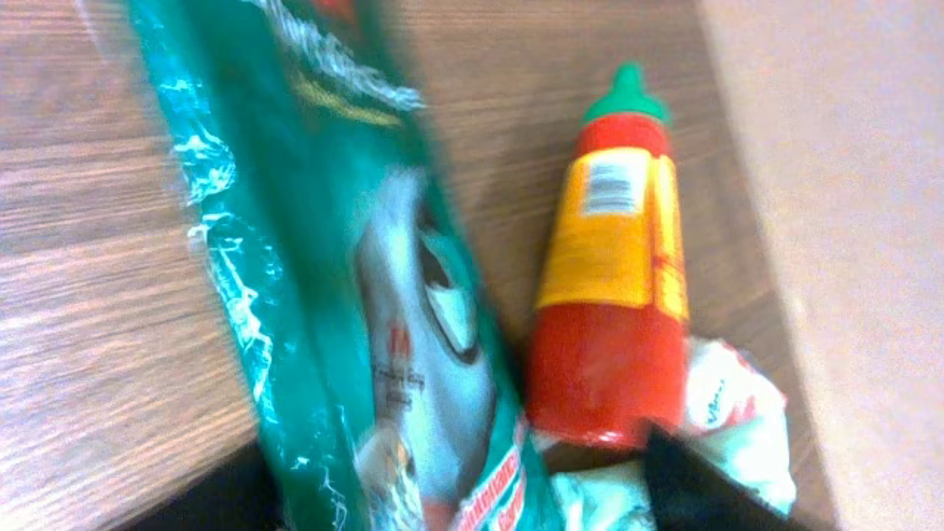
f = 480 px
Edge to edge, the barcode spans 2cm.
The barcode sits 19cm from the camera.
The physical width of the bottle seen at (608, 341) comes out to 5cm.
